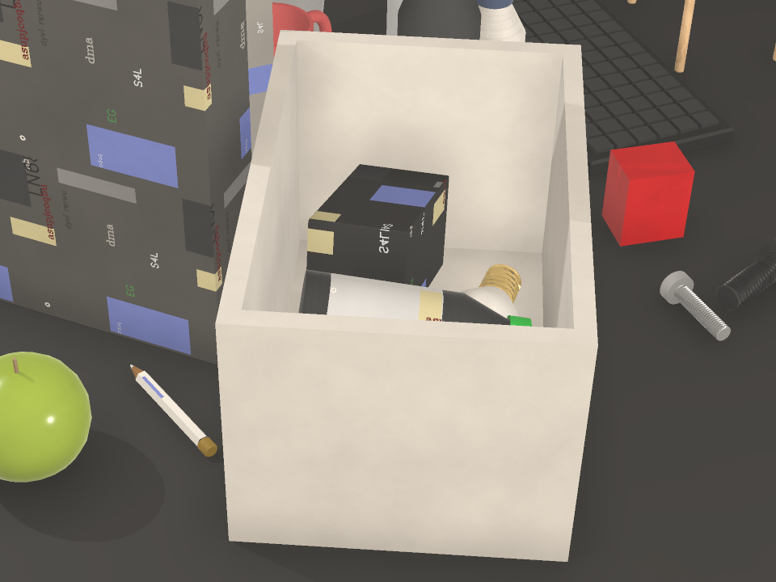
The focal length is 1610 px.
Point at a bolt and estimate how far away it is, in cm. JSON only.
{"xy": [684, 295], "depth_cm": 111.3}
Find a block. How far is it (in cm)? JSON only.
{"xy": [647, 193], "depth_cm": 115.3}
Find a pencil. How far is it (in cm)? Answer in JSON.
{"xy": [175, 412], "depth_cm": 102.3}
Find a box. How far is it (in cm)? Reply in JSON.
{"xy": [381, 226], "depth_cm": 100.4}
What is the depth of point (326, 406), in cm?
87.8
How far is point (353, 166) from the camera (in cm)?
112.7
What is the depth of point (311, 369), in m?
0.86
